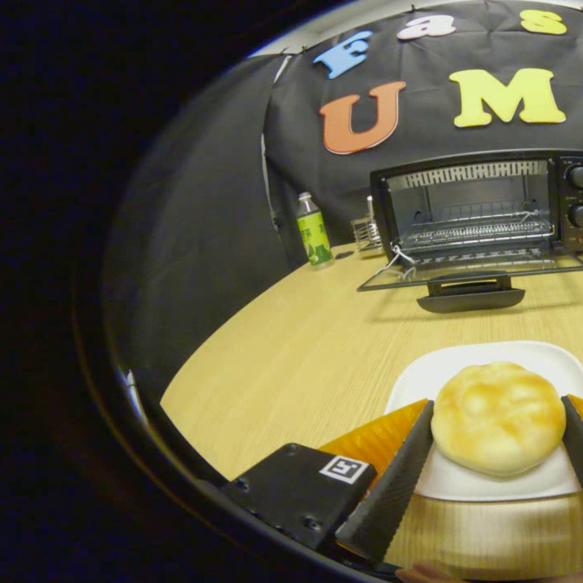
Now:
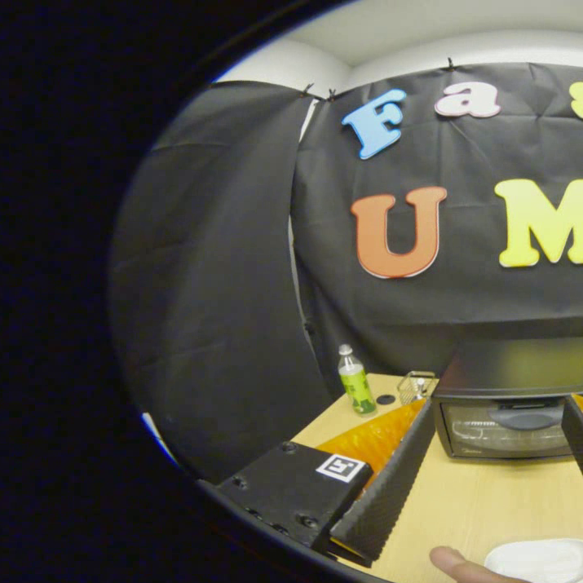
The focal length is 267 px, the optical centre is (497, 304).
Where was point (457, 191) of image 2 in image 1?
[415, 82]
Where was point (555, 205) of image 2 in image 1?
[505, 84]
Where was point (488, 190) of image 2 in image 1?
[444, 78]
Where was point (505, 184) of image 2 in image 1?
[458, 73]
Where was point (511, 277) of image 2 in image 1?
[466, 134]
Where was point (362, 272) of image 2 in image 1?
[327, 154]
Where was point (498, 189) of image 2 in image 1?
[452, 76]
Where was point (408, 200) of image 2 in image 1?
[371, 94]
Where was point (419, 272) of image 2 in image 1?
[380, 142]
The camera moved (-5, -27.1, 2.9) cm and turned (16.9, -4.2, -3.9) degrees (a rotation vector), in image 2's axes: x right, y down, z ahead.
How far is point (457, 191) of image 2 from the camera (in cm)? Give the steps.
In image 1: (415, 82)
Lens distortion: too large to triangulate
Depth ~ 73.5 cm
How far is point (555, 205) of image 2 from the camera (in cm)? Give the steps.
In image 1: (505, 84)
Lens distortion: too large to triangulate
Depth ~ 73.8 cm
